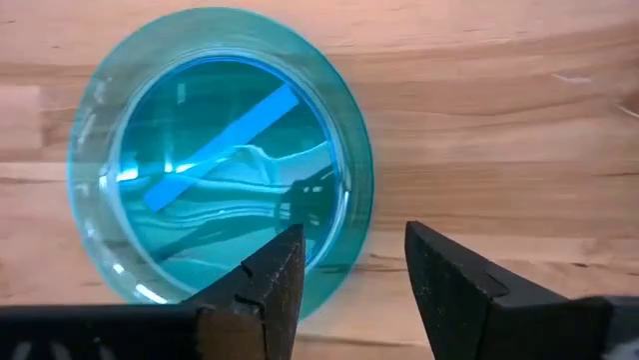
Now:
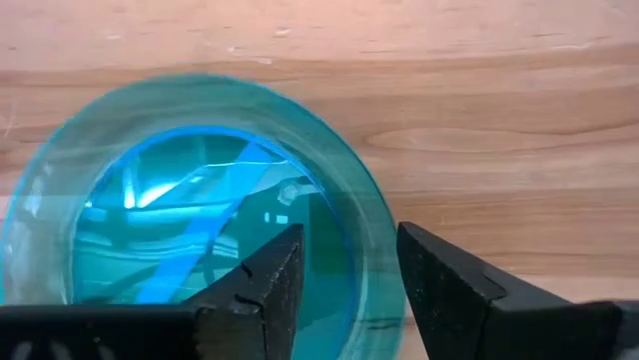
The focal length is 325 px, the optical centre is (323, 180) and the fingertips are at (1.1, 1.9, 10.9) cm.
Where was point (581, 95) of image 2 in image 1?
[502, 82]
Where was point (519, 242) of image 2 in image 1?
[446, 206]
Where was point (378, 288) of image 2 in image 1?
[340, 241]
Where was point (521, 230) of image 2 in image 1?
[448, 196]
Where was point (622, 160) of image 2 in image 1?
[534, 138]
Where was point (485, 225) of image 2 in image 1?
[420, 191]
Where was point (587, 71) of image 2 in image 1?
[507, 61]
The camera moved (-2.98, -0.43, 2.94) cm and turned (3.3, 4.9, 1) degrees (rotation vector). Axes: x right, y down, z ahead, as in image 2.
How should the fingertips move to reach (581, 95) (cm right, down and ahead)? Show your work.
Same point in image 1: (502, 82)
Lens distortion: small
With the camera's turn undone = (502, 82) rotated by (-3.3, -4.9, -1) degrees = (463, 103)
Parallax in x = 463 - 581 = -118 px
Pixels from centre = 463 - 323 = 140 px
Depth = (focal length · move right - pixels from centre · move ahead) / parallax = (325 · (-2.98) - 140 · 2.94) / (-118) = (-968.5 - 411.6) / (-118) = -1380.1 / (-118) = 11.7 cm
Right of the camera = (x - centre x) · depth / focal length = (581 - 323) · 11.7 / 325 = 9.3 cm
Down from the camera = (y - centre y) · depth / focal length = (95 - 180) · 11.7 / 325 = -3.1 cm
Offset = (right, down, depth) - fingertips = (9.3, -3.1, 11.7) - (1.1, 1.9, 10.9) = (8.2, -5.0, 0.8) cm
Between the fingers? no
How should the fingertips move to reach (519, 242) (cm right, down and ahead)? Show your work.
Same point in image 1: (446, 206)
Lens distortion: small
With the camera's turn undone = (446, 206) rotated by (-3.3, -4.9, -1) degrees = (416, 222)
Parallax in x = 416 - 519 = -103 px
Pixels from centre = 416 - 323 = 93 px
Depth = (focal length · move right - pixels from centre · move ahead) / parallax = (325 · (-2.98) - 93 · 2.94) / (-103) = (-968.5 - 273.42) / (-103) = -1241.92 / (-103) = 12.1 cm
Right of the camera = (x - centre x) · depth / focal length = (519 - 323) · 12.1 / 325 = 7.3 cm
Down from the camera = (y - centre y) · depth / focal length = (242 - 180) · 12.1 / 325 = 2.3 cm
Offset = (right, down, depth) - fingertips = (7.3, 2.3, 12.1) - (1.1, 1.9, 10.9) = (6.2, 0.4, 1.2) cm
Between the fingers? no
